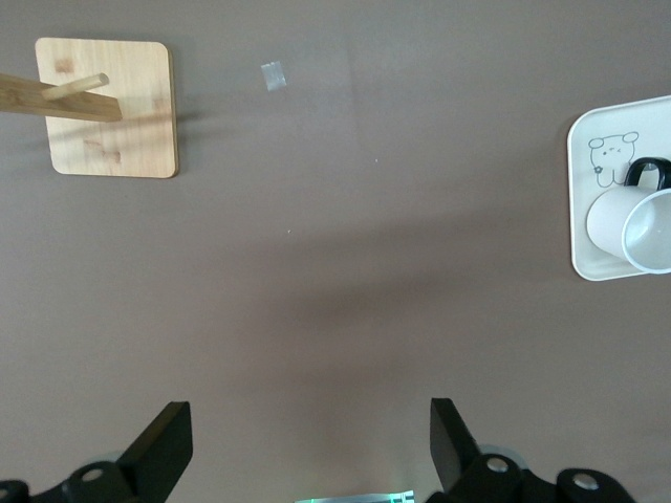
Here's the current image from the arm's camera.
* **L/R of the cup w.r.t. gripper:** right
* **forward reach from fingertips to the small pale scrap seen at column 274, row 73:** 351 mm
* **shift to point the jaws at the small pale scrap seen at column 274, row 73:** left: 69 mm; up: 254 mm
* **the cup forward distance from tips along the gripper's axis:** 282 mm
